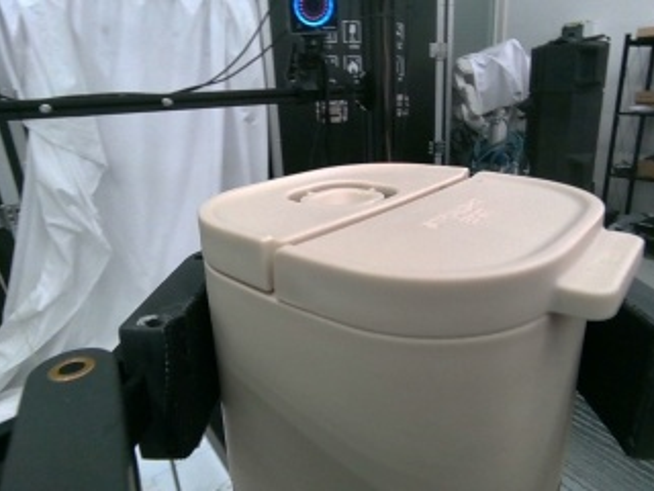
Distance of the white curtain at x=121, y=185 from the lens?
roughly 1.66m
